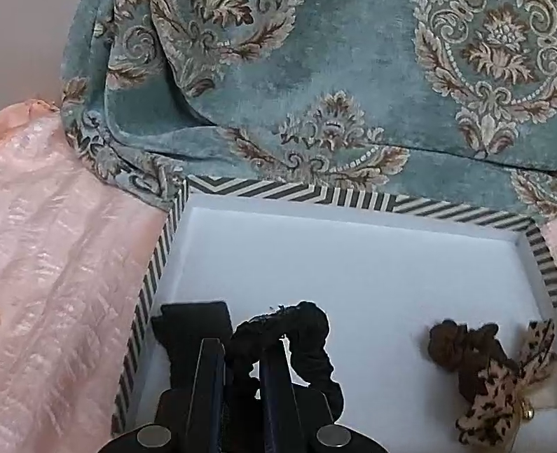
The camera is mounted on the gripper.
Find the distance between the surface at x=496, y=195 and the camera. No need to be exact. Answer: About 43 cm
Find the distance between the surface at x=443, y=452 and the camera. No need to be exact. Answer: About 24 cm
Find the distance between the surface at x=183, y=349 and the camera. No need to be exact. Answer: About 26 cm
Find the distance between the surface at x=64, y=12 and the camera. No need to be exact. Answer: About 43 cm
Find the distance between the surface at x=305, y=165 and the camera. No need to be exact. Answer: About 43 cm
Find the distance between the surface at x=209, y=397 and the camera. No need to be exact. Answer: About 9 cm
